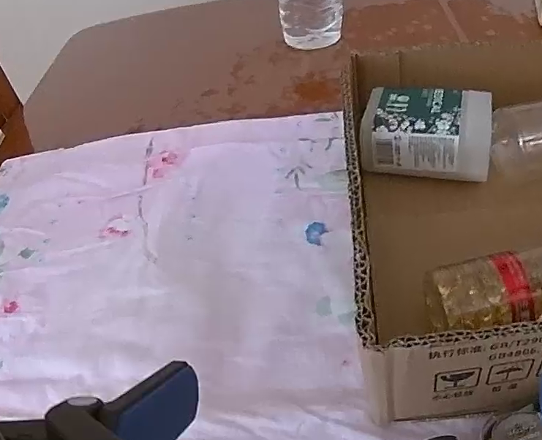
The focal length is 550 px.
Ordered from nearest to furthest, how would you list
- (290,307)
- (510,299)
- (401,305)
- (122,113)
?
(510,299), (401,305), (290,307), (122,113)

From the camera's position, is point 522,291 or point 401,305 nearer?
point 522,291

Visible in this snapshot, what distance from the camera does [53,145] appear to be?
1.591 ft

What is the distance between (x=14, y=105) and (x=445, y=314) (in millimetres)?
535

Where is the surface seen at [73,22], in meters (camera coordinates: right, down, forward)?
(-0.536, -0.514, 1.309)

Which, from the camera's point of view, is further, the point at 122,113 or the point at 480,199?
the point at 122,113

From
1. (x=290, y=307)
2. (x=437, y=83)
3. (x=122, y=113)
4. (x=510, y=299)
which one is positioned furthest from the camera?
(x=122, y=113)

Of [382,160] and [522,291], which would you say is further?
[382,160]

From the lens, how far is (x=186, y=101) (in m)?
0.495

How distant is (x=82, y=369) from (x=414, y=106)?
0.261m

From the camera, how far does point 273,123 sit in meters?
0.434

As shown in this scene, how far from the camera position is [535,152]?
1.029ft

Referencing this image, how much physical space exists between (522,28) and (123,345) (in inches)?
19.41

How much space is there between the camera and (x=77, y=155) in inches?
17.68

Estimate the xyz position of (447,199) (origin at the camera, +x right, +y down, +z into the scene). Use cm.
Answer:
(11.1, -1.3, 33.3)

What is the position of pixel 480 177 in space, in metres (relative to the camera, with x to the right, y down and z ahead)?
(0.132, -0.028, 0.328)

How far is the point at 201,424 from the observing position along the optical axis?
0.264m

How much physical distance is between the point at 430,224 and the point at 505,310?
0.103 meters

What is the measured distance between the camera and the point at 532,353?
200mm

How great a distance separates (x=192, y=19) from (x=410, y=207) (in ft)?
1.388

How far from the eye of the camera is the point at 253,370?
283 mm

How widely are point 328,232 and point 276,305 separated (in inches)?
2.51

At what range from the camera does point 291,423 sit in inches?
10.16
